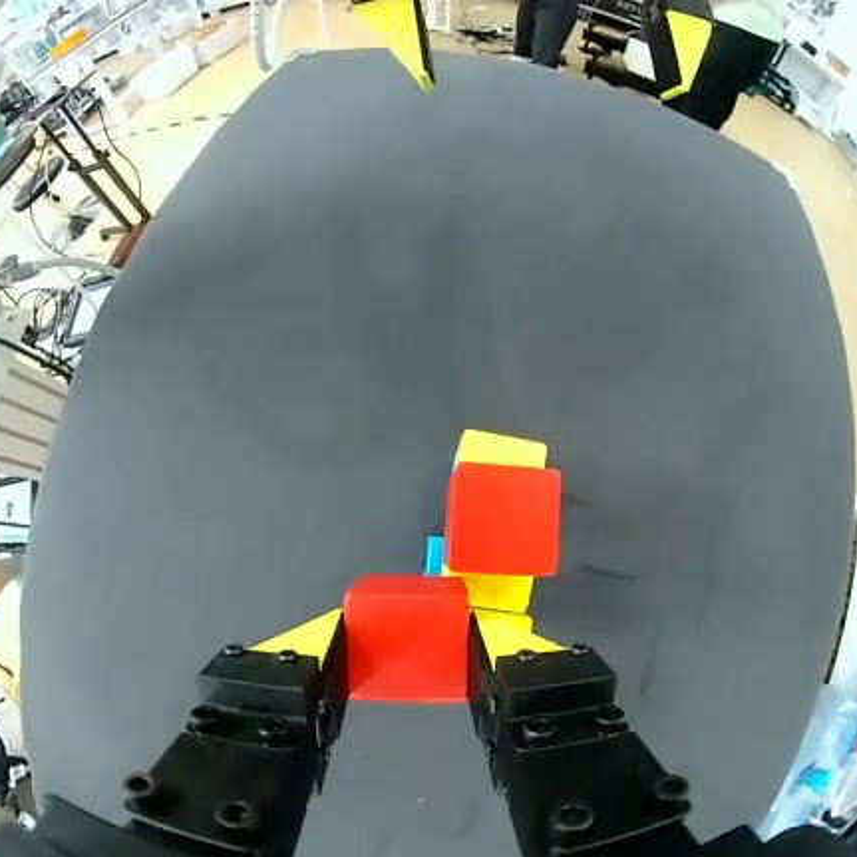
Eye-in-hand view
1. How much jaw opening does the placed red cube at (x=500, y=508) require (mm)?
31 millimetres
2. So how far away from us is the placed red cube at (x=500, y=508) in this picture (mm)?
110 millimetres
